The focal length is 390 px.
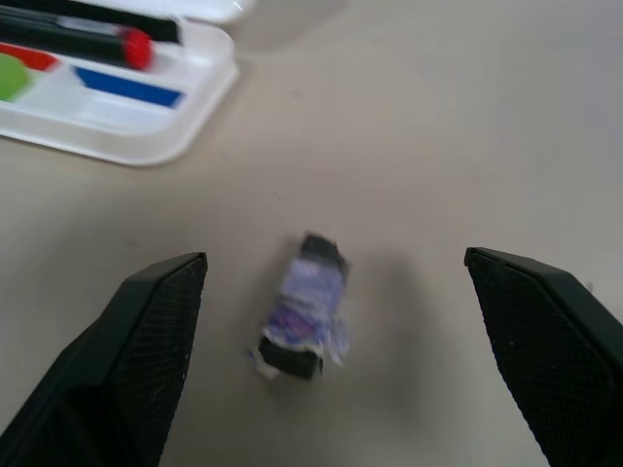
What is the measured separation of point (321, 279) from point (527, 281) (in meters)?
0.06

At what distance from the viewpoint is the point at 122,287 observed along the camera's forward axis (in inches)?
2.79

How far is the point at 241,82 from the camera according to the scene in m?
0.20

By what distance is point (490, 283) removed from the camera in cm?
9.1

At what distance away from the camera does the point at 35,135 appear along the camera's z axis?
168 mm

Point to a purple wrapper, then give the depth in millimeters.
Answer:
(304, 319), 110 millimeters

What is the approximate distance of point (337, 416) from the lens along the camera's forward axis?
0.341ft

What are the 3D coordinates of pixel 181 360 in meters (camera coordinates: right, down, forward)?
(-0.026, 0.027, 0.081)

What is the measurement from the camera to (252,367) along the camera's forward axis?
111mm

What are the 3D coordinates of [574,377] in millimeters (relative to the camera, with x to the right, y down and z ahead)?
(44, 24, 62)

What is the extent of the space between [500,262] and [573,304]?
0.02 metres

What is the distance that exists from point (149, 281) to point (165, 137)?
11.1 centimetres

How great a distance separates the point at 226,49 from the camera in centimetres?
20.4

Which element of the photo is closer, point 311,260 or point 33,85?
point 311,260

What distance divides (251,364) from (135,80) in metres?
0.16

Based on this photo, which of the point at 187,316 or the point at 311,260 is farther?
the point at 311,260

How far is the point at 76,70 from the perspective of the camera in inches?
7.75

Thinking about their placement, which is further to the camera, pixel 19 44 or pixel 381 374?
pixel 19 44
